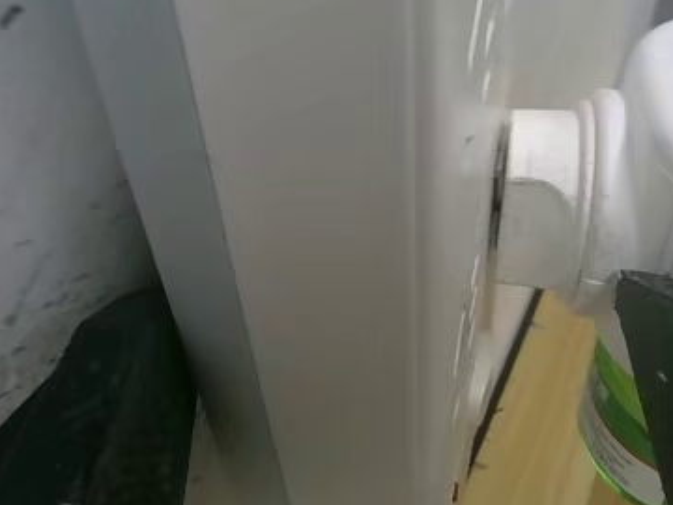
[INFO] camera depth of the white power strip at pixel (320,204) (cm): 6.5
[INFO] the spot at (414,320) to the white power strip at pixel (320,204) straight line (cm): 1.5
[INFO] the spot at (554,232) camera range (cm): 10.5
